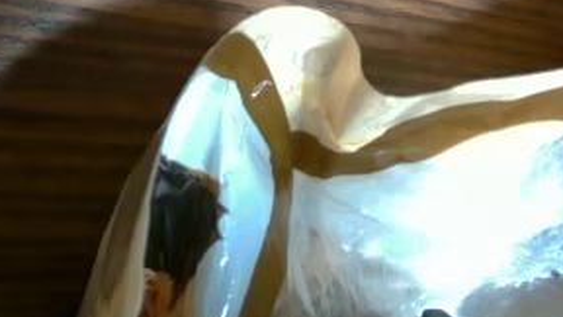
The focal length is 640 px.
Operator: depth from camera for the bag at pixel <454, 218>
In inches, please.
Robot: About 4.0 inches
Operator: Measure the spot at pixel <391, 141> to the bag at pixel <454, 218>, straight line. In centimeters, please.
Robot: About 1.7 centimeters
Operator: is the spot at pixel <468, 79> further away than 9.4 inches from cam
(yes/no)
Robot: No
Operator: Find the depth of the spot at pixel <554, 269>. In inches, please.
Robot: About 4.5 inches
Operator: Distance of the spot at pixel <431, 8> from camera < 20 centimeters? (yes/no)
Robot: Yes
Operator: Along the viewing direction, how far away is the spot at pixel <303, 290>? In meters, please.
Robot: About 0.090 meters
